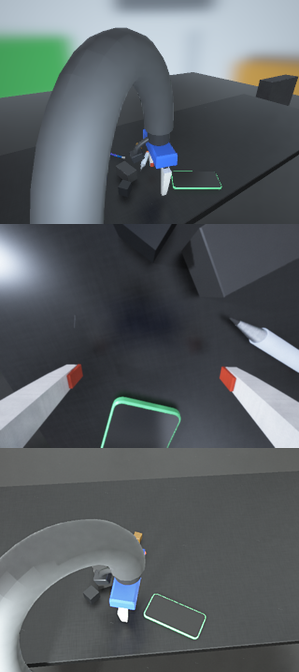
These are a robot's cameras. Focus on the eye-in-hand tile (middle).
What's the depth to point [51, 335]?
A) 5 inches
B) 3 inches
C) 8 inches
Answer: A)
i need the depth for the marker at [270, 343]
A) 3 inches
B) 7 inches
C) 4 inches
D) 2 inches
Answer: C)
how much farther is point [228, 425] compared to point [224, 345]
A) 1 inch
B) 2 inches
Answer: A)
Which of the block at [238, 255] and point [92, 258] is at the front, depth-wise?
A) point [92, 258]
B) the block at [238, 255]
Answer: B)
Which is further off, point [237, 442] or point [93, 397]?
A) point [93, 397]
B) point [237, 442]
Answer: B)
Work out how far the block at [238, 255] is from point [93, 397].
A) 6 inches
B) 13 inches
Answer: A)
